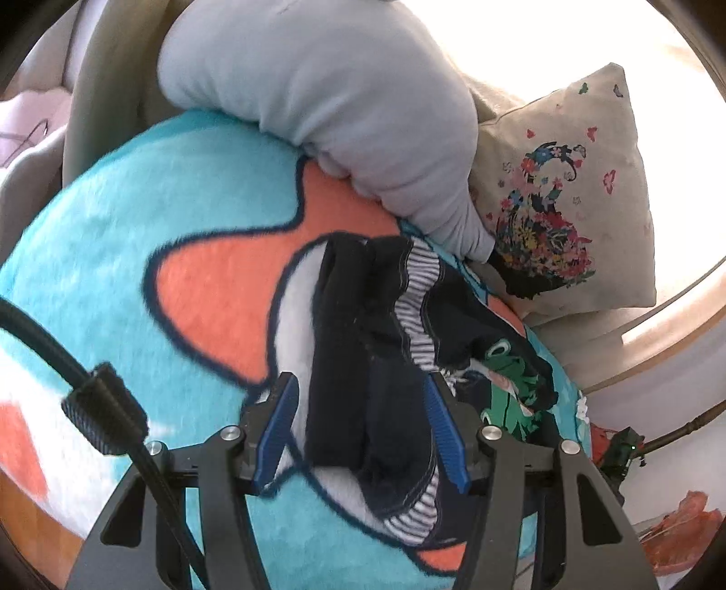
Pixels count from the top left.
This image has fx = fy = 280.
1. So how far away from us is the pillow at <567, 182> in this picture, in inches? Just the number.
8.3
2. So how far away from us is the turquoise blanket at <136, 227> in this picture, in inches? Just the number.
5.0
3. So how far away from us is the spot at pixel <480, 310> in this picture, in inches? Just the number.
12.0
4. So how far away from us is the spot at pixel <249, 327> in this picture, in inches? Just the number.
6.2
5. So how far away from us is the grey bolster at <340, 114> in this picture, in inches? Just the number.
7.6
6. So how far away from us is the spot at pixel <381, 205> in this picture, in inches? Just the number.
12.5
